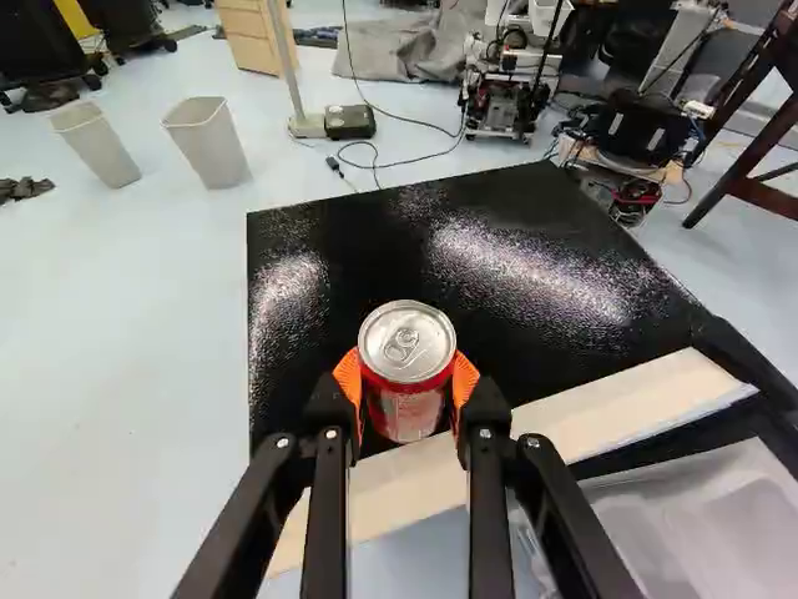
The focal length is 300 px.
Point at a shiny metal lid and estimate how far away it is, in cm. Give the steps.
Position in the image: (405, 337)
Edge pixels: (358, 341), (455, 341)
Size in the image = 455 - 358 = 97 px
Actual size: about 5.6 cm
Distance from the camera = focal length * actual size / size in the image = 300 * 5.6 / 97 = 17.3 cm
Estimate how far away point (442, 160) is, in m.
2.002
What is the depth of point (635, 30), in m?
1.758
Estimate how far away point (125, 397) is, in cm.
105.2
